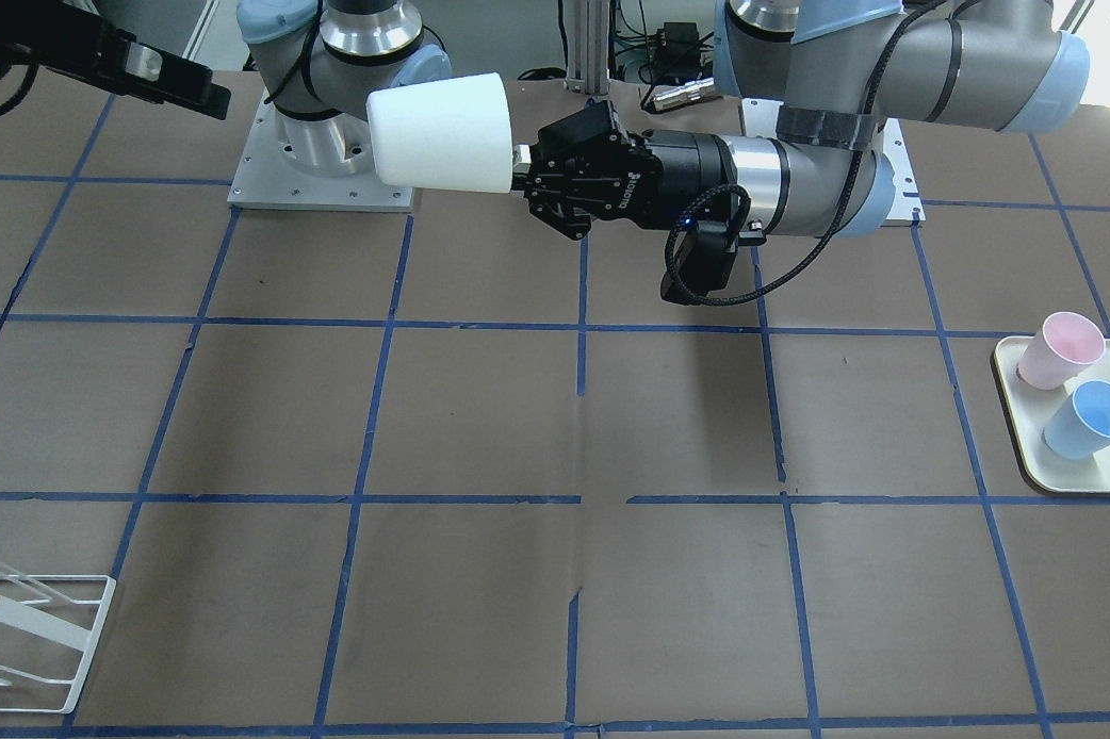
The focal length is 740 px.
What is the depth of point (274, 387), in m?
0.905
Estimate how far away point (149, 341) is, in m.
0.929
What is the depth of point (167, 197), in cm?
104.5
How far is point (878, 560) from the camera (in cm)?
83.1
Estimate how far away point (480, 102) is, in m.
0.472
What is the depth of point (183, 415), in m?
0.876
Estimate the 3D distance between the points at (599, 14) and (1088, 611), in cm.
99.8
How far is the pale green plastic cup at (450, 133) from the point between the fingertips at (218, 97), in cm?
15.4
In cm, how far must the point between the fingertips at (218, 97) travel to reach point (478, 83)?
16.8
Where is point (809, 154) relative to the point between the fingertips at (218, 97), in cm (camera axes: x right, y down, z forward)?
40.3, 0.5, 10.0
